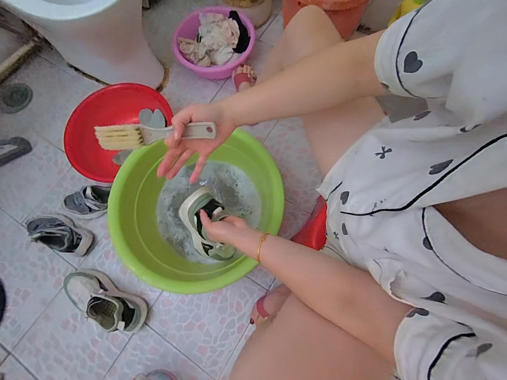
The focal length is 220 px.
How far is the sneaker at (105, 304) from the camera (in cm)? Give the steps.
Edge pixels: (66, 276), (141, 326)
Physical span across the line of sight ≈ 27.6 cm
Span in pixels = √((141 − 66)² + (326 − 276)²) = 90 px
Distance from the camera = focal length × physical span / span in pixels = 220 × 27.6 / 90 = 67.5 cm
